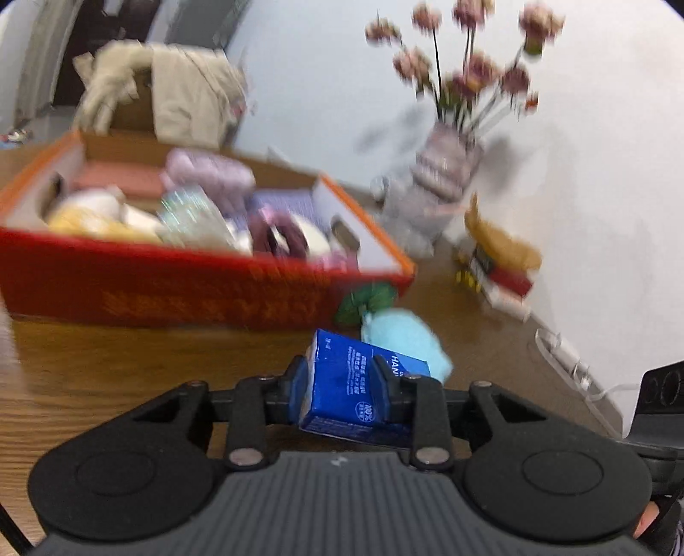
- What's the distance to pixel 104,152 from the camera position (cm)? Round it. Format: JSON
- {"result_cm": 27}
- Estimate the true distance between pixel 231,383 and the wooden table at 107,376. Answer in cm. Round it. Format: JSON
- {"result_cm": 8}
- Who's closer to the camera, the fluffy light-blue toy or pixel 299,372? Format: JSON
- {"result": "pixel 299,372"}
- Which one is less deep in the scene, pixel 297,219 or pixel 163,405? Format: JSON
- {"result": "pixel 163,405"}
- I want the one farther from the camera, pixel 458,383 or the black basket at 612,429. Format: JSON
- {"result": null}
- Point to a red box. Format: JSON
- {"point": [180, 295]}
